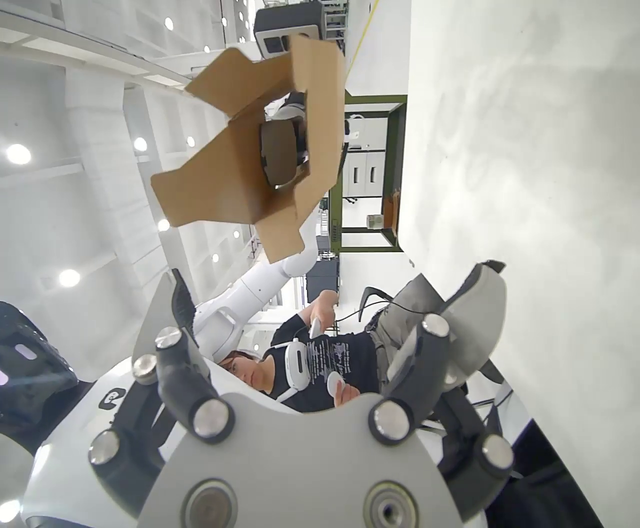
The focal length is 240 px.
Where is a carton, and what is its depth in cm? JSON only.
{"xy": [223, 184], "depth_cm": 17.1}
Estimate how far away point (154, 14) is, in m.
3.680
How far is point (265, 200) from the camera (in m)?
0.220
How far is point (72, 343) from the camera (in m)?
2.895
